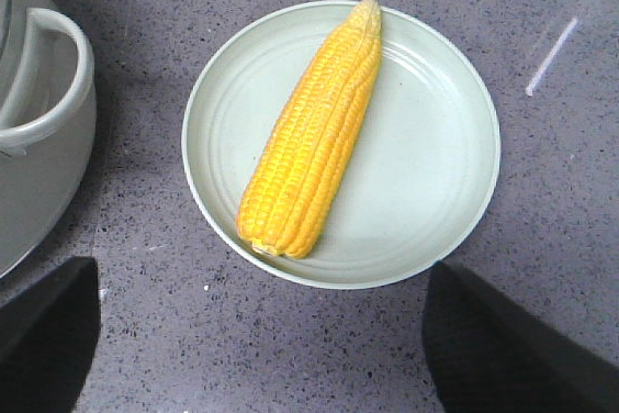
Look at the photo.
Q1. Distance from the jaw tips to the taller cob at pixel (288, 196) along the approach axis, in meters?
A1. ~0.175 m

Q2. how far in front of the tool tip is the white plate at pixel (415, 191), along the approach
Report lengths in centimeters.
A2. ~21.4 cm

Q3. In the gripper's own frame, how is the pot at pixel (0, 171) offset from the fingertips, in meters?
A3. Left by 0.127 m; down by 0.027 m; forward by 0.147 m

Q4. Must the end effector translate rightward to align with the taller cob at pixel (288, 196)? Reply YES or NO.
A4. YES

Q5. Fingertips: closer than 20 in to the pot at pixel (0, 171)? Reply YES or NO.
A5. YES

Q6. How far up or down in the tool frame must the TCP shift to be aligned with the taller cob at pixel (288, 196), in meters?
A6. Down by 0.054 m

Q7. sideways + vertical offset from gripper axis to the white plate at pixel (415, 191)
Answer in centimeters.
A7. Right by 9.5 cm; down by 6.9 cm

